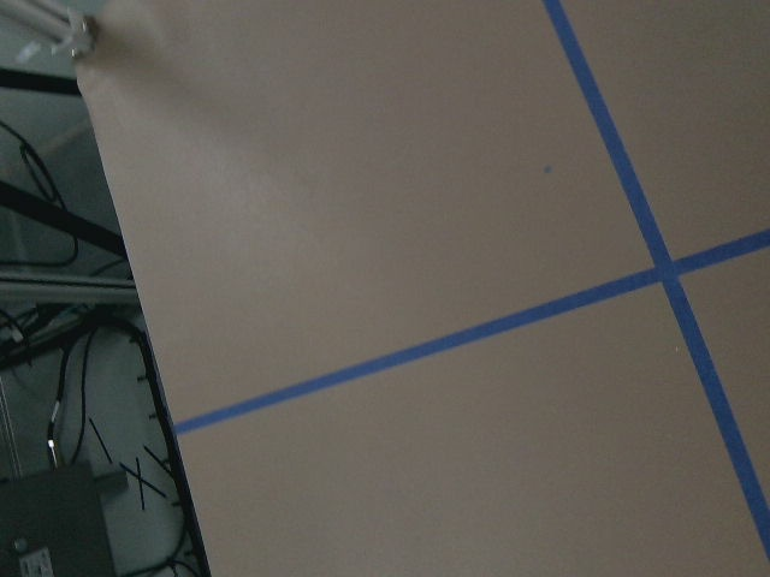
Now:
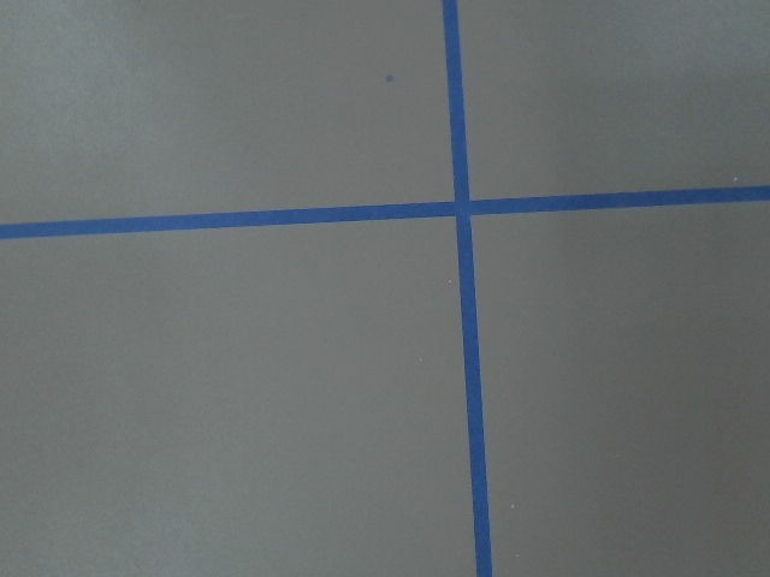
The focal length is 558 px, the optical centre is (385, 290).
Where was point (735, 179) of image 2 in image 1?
out of view
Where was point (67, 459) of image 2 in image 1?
[301, 515]
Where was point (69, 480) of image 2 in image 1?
[304, 534]
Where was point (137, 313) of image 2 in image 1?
[344, 380]
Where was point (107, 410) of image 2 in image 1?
[329, 470]
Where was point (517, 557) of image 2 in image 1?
out of view
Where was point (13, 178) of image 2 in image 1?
[228, 273]
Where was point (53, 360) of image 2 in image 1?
[279, 427]
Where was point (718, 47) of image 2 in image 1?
out of view
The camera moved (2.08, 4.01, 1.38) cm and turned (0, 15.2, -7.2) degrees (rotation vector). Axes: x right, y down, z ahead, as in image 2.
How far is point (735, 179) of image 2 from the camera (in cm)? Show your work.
In image 1: out of view, so can't triangulate
Depth: about 36.8 cm
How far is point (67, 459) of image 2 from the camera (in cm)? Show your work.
In image 1: (301, 515)
Lens distortion: small
With the camera's turn undone = (301, 515) rotated by (0, -15.2, 7.2) degrees = (108, 512)
Parallax in y = 512 - 459 = 53 px
Pixels from centre = 512 - 290 = 222 px
Depth = (focal length * move down - pixels from centre * move ahead) / parallax = (558 * 4.01 - 222 * 1.38) / 53 = (2237.58 - 306.36) / 53 = 1931.22 / 53 = 36.4 cm
